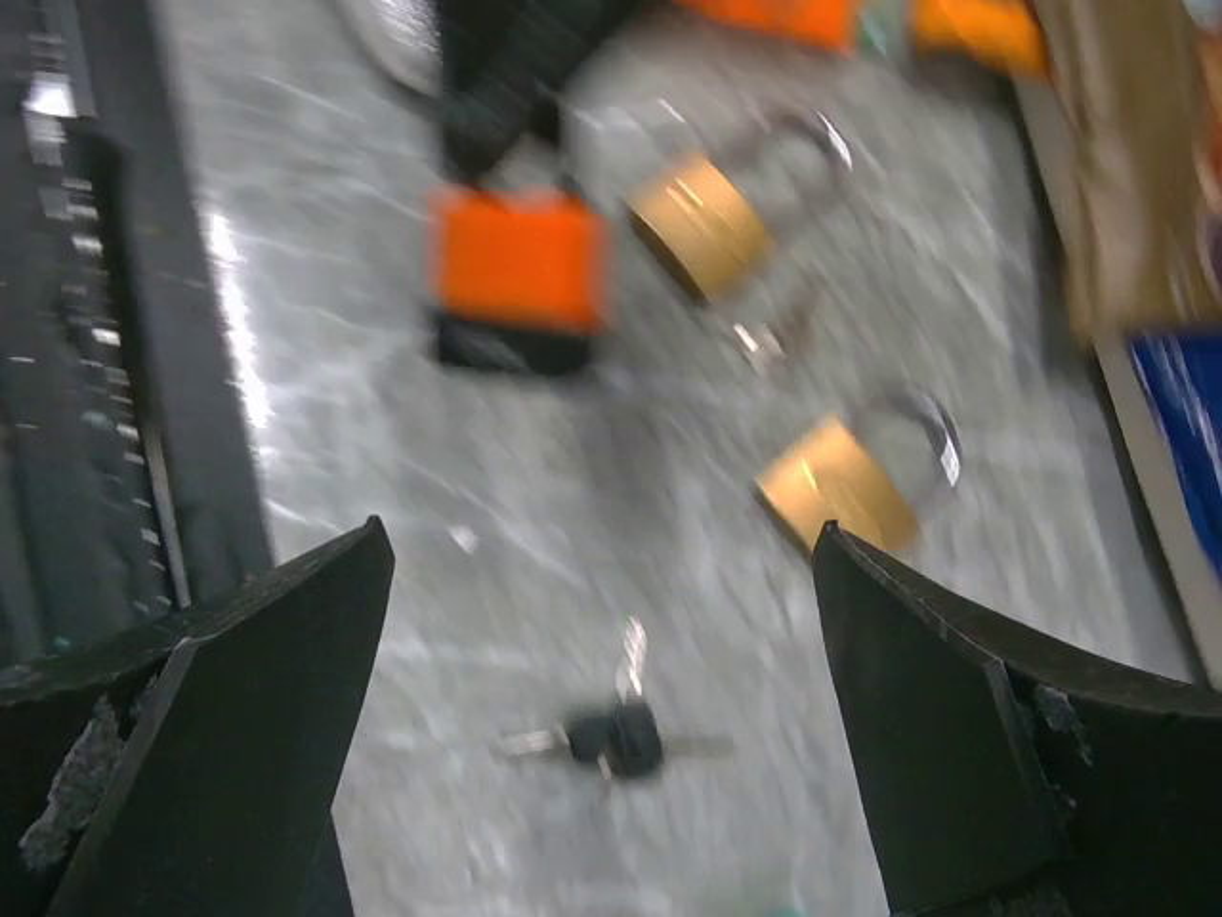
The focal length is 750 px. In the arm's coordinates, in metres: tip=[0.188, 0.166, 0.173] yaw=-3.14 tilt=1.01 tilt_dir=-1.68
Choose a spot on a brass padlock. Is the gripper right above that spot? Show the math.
Brass padlock: at (707, 234)
Spot straight below the gripper: (543, 549)
Gap right in the image ≈ 0.068 m
Gap up in the image ≈ 0.138 m
Image right, in the arm's axes = (cos(yaw), sin(yaw)) = (cos(-3.14), sin(-3.14)) = (-1.000, -0.002)
Image up, in the arm's axes = (-sin(yaw), cos(yaw)) = (0.002, -1.000)
Move = gap right × image right + gap up × image up = 0.068 × (-1.000, -0.002) + 0.138 × (0.002, -1.000) = (-0.068, -0.138) m
Goal = tip + move = (0.188, 0.166) + (-0.068, -0.138) = (0.120, 0.028) m
Distance to move = √((-0.068)² + (-0.138)²) = 0.154 m
Lined up (within 0.02 m)? 0.154 ≥ 0.02, so no
